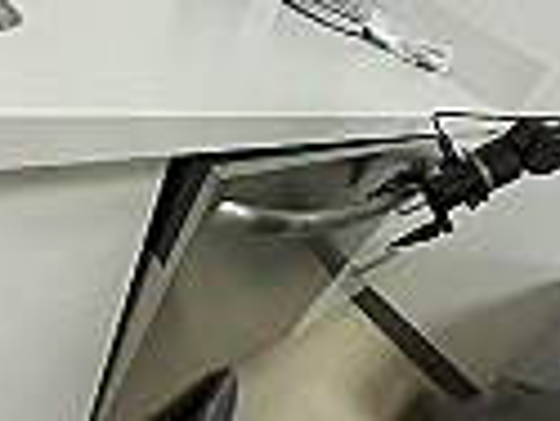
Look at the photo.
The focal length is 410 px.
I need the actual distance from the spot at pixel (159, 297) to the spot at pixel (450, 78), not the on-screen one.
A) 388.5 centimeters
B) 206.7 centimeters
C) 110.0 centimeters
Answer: C
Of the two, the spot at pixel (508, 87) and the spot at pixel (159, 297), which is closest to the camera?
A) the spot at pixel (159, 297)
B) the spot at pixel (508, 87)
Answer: A
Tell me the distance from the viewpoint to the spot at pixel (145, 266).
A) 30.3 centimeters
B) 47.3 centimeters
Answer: B
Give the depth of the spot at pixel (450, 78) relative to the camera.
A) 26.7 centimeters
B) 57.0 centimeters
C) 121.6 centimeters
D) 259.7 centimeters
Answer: C
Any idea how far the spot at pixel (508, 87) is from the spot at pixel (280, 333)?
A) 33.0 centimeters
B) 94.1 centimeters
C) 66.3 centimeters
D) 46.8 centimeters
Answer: B
